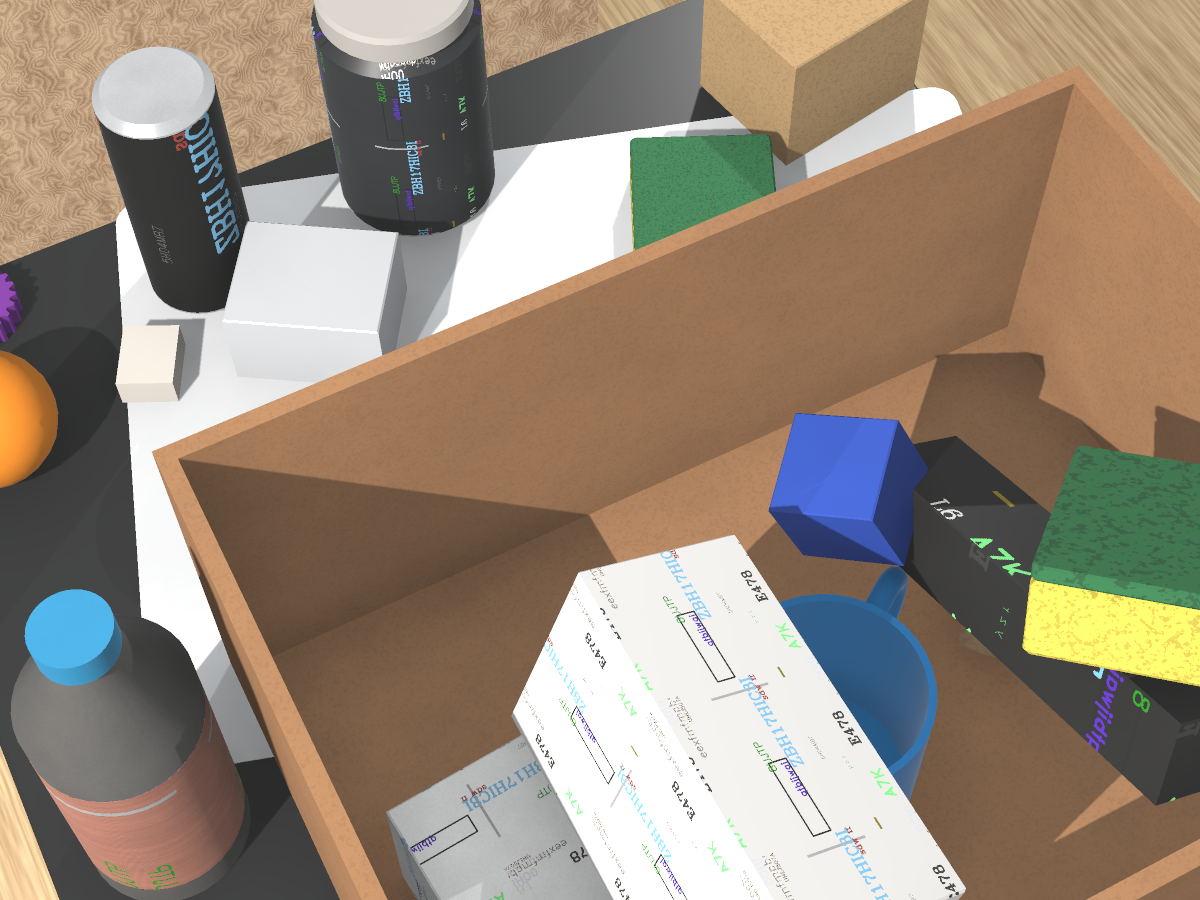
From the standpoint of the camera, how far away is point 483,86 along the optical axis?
36.74 inches

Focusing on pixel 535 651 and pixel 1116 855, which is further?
pixel 535 651

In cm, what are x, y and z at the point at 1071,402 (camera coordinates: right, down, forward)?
(21.7, -2.2, 92.3)

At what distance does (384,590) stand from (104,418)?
6.75 inches

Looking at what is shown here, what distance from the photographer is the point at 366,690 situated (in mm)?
853

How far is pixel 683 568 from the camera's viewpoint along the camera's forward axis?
2.318 ft

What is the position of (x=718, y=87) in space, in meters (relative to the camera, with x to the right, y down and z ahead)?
(0.060, -0.185, 1.023)

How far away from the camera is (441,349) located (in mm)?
743

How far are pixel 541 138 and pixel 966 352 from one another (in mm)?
244

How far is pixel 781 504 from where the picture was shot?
30.62 inches

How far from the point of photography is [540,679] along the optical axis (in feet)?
2.384

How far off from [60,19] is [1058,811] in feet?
2.602

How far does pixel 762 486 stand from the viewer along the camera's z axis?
905mm

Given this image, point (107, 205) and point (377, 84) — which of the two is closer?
point (377, 84)

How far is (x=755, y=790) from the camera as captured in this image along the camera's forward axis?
65.0cm

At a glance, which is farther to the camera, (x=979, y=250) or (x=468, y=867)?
(x=979, y=250)

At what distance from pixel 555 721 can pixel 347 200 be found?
361mm

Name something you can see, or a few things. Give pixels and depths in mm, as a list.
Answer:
- can [174, 172]: 873 mm
- bottle [129, 748]: 701 mm
